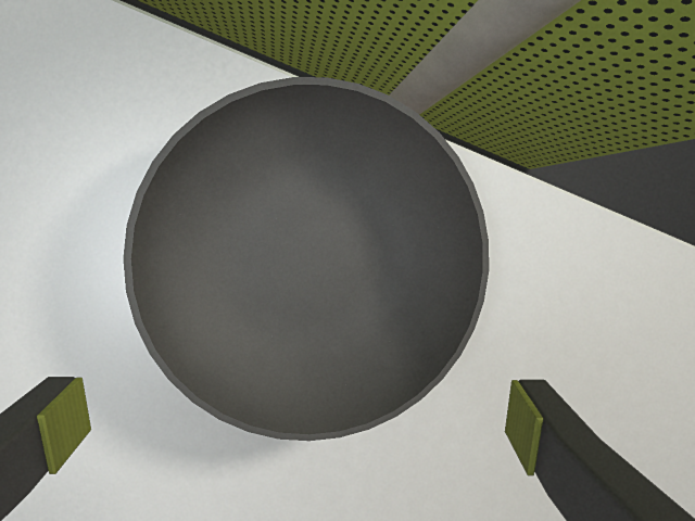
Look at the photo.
Let me know the depth of the bowl at pixel column 306, row 258.
[1] 16 centimetres [2] 23 centimetres [3] 11 centimetres
2
Do you think point column 339, row 512 or point column 614, row 7 is closer to the camera?
[1] point column 614, row 7 [2] point column 339, row 512
2
How much distance separates the camera from point column 418, row 474?
[1] 16 centimetres [2] 40 centimetres [3] 25 centimetres [4] 62 centimetres
3
Distance of point column 315, row 239 from camera < 29 centimetres?
[1] Yes [2] No
1
Depth of point column 526, row 377 from the viewer?
[1] 26 centimetres [2] 43 centimetres
1
